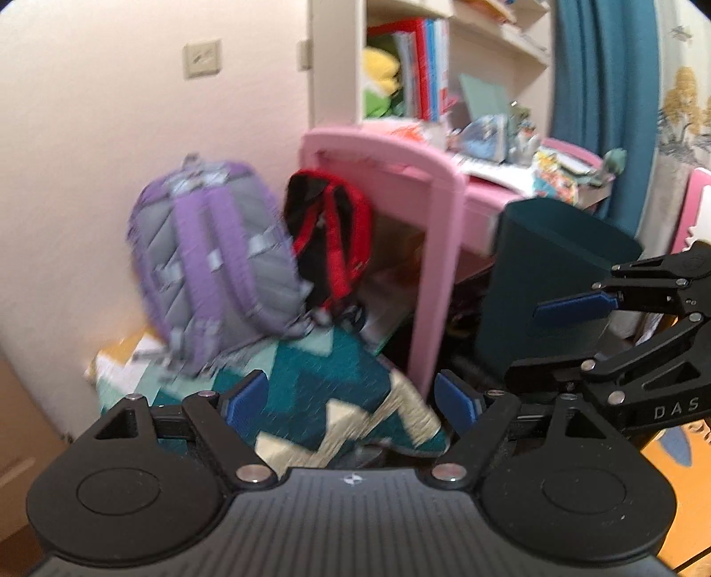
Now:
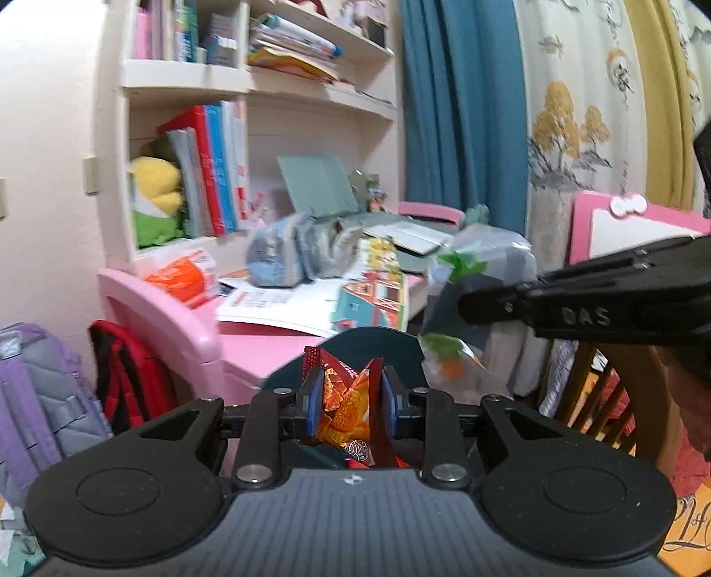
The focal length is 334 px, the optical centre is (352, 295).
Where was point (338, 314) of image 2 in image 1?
[536, 186]
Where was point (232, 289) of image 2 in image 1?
hidden
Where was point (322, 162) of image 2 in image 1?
[491, 87]
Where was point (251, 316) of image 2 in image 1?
[477, 172]
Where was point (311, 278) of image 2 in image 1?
[510, 161]
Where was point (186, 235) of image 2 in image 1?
[398, 115]
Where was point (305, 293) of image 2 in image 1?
[508, 169]
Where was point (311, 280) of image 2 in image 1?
[510, 163]
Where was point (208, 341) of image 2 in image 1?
[461, 174]
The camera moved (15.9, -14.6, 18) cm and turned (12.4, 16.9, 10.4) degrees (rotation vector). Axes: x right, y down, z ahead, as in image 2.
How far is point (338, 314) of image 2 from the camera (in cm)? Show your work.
Match in image 1: (536, 186)
Lens distortion: too large to triangulate
Depth ~ 46.2 cm
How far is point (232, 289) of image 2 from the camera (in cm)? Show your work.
Match in image 1: hidden, so can't triangulate
Depth ~ 56.1 cm
